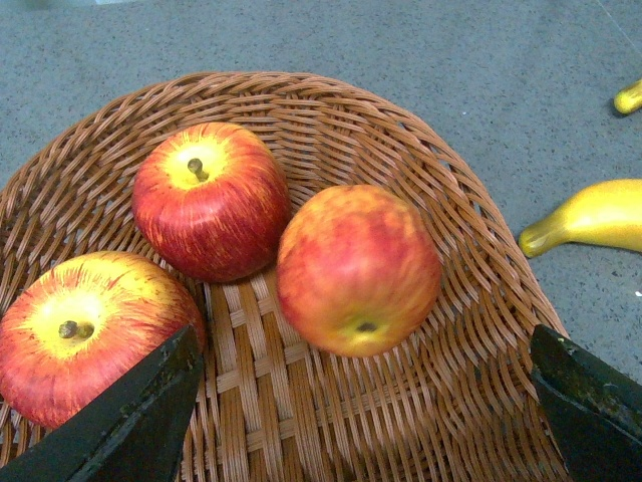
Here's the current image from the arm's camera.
gripper to the banana at (603, 215): go left or go right?
A) right
B) left
Answer:
A
gripper to the apple basket at (442, 407): go left or go right?
A) right
B) left
Answer:
A
How far forward until the jaws are level with the apple basket at (442, 407)?
A) 4.2 cm
B) 8.3 cm
C) 16.3 cm
Answer:
A
if the hand moves 20 cm straight ahead, does it still fall short of the banana at (603, 215)
A) Yes
B) No
Answer:
B
